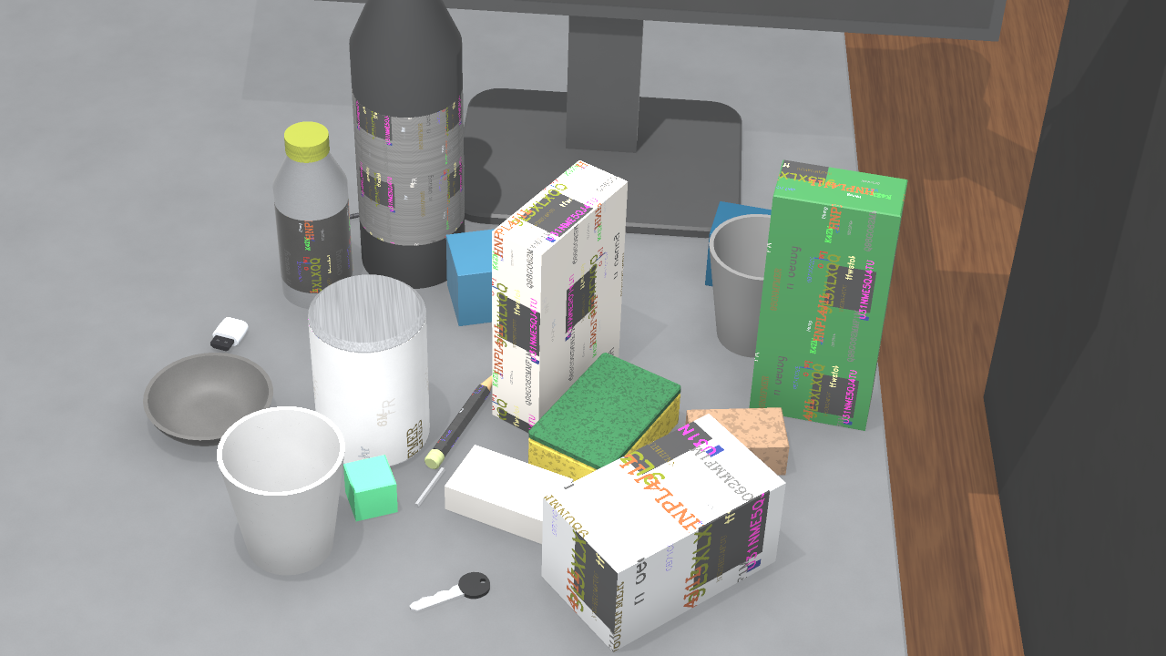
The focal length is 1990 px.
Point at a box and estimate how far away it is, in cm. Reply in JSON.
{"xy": [502, 492], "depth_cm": 125.4}
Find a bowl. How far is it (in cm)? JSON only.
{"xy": [205, 396], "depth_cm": 134.0}
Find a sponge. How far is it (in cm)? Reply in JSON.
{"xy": [604, 418], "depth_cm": 129.0}
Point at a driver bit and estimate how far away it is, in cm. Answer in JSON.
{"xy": [429, 486], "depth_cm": 128.3}
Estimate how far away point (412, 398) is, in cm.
126.9
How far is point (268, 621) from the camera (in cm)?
119.9
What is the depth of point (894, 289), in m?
2.58
